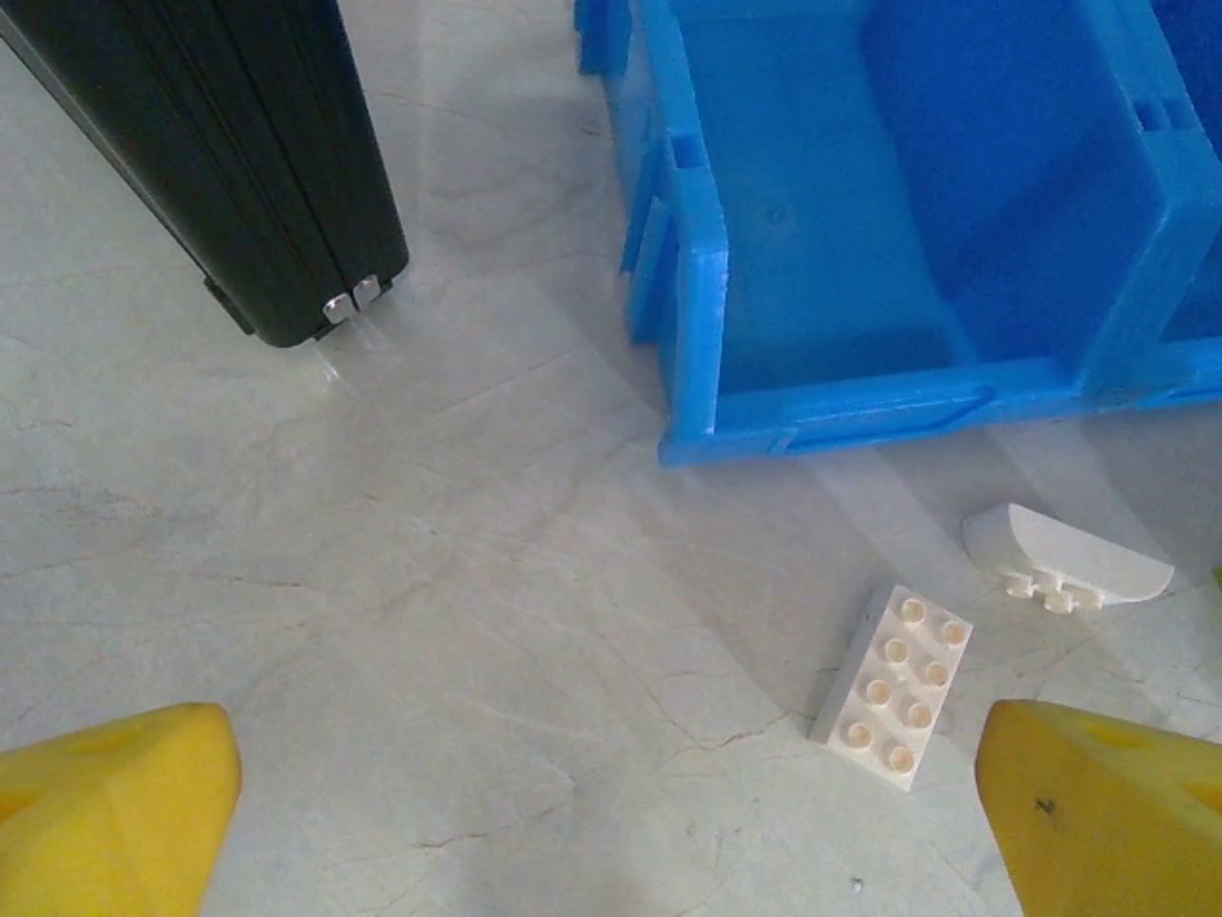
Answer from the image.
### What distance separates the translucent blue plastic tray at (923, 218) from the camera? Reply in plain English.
Somewhere near 32.8 centimetres.

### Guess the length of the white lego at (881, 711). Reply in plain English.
About 6.2 centimetres, I think.

